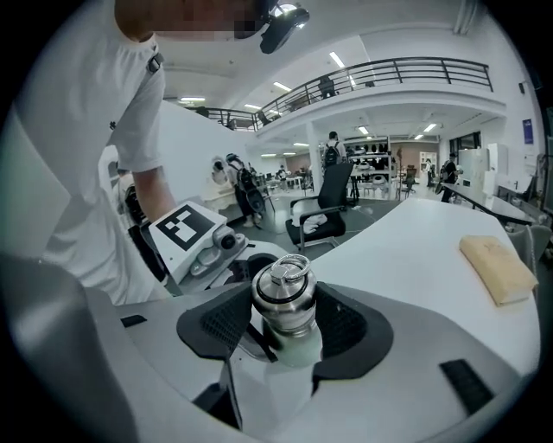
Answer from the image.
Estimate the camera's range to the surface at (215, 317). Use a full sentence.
Looking through the camera, the surface at (215, 317) is about 0.062 meters away.

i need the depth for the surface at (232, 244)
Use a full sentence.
The camera is separated from the surface at (232, 244) by 0.143 meters.

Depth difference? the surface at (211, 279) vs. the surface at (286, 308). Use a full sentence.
The camera's distance to the surface at (211, 279) is greater than its distance to the surface at (286, 308) by 0.029 meters.

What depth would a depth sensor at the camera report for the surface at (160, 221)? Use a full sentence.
Measured from the camera, the surface at (160, 221) is 0.113 meters away.

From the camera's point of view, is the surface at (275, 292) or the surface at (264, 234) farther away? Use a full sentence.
Between the surface at (275, 292) and the surface at (264, 234), the one that lies farther from the camera is the surface at (264, 234).

